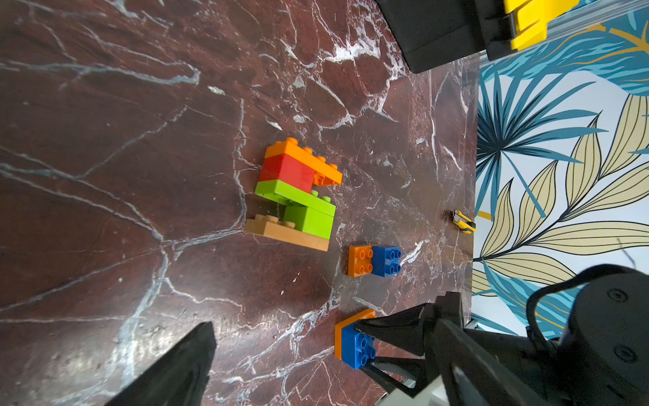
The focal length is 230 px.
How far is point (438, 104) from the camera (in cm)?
44.7
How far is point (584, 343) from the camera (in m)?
0.117
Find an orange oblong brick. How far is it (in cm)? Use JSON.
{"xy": [328, 176], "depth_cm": 19.8}
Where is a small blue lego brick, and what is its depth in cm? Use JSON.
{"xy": [386, 267], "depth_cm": 26.7}
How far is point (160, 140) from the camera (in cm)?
14.1
